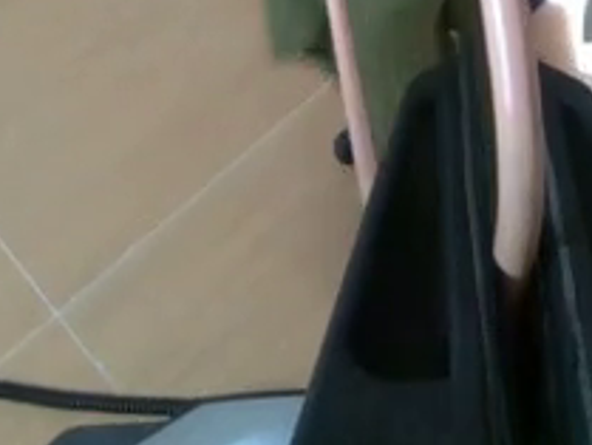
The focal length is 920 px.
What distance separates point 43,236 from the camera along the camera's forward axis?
1324mm

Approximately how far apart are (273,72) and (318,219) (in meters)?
0.24

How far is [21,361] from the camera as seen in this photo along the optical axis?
4.145 feet

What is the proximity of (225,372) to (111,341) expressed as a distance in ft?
0.53

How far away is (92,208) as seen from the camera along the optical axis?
1320 mm

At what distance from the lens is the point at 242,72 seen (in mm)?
1327

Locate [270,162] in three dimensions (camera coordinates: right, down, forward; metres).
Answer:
(-0.031, -0.082, 1.261)

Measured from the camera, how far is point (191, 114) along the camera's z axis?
132.7cm

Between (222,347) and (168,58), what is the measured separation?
44.6 cm

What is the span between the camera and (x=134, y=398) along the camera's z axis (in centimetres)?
119.0

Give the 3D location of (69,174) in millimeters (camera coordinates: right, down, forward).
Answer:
(-312, -71, 1350)

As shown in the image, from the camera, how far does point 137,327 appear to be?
123.4 cm

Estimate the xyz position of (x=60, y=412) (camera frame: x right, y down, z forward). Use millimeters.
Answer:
(-283, 230, 1215)

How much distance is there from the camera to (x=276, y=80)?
130.9cm

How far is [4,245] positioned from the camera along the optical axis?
52.70 inches
